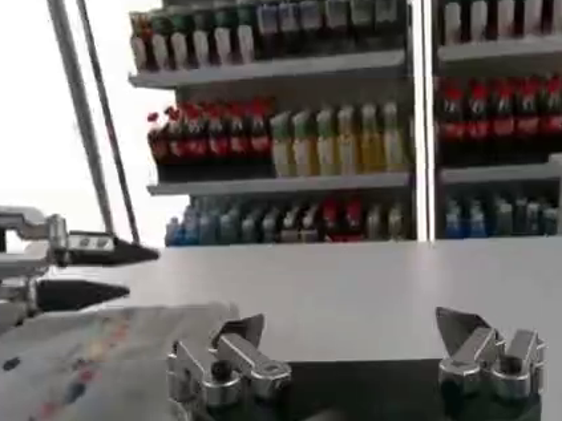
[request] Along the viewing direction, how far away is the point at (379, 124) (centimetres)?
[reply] That's 136.8 centimetres.
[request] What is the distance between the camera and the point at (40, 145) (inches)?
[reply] Close to 97.9 inches.
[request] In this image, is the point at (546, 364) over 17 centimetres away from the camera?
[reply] yep
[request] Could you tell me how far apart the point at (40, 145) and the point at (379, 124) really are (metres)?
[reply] Estimated: 1.911 metres.
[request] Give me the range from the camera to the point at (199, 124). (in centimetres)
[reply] Approximately 152.0 centimetres.
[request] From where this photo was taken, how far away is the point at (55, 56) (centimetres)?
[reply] Somewhere near 231.0 centimetres.
